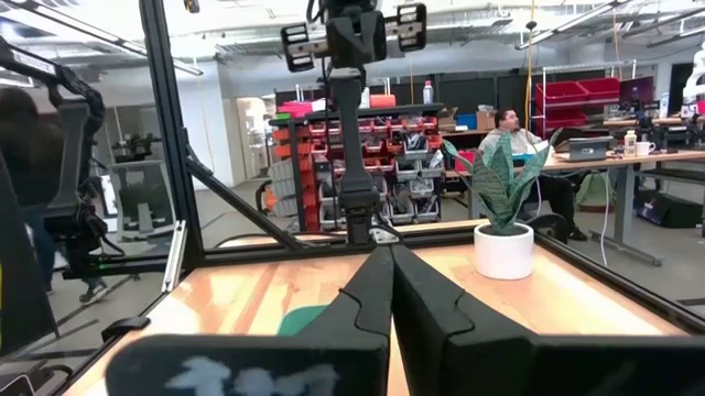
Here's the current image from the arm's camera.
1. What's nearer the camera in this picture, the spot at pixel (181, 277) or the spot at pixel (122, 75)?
the spot at pixel (181, 277)
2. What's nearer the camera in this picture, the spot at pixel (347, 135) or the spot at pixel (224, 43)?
the spot at pixel (347, 135)
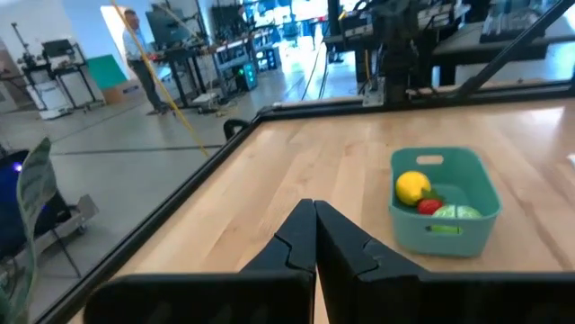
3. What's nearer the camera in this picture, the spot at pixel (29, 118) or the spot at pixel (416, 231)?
the spot at pixel (416, 231)
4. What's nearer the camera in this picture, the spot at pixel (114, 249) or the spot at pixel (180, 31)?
the spot at pixel (114, 249)
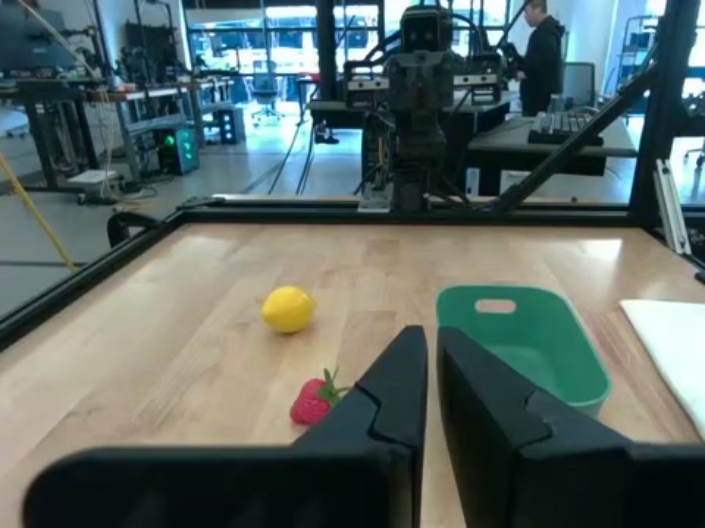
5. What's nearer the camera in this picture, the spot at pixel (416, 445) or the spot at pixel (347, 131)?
the spot at pixel (416, 445)
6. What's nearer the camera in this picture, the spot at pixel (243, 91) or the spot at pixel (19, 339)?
the spot at pixel (19, 339)
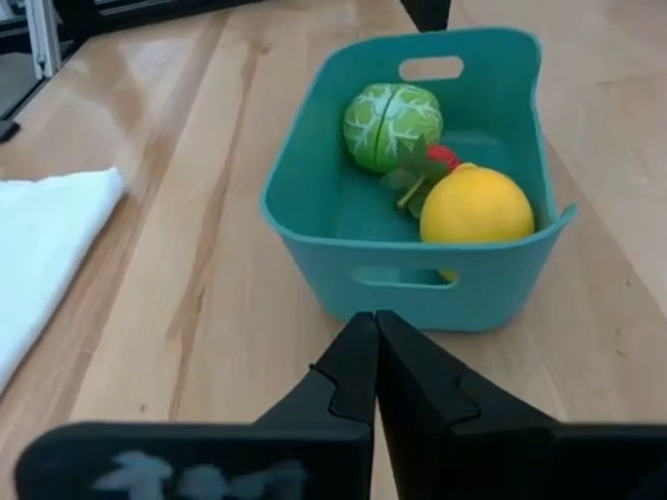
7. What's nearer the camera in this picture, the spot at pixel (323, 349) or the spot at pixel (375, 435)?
the spot at pixel (375, 435)
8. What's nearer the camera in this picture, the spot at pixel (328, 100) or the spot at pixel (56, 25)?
the spot at pixel (328, 100)
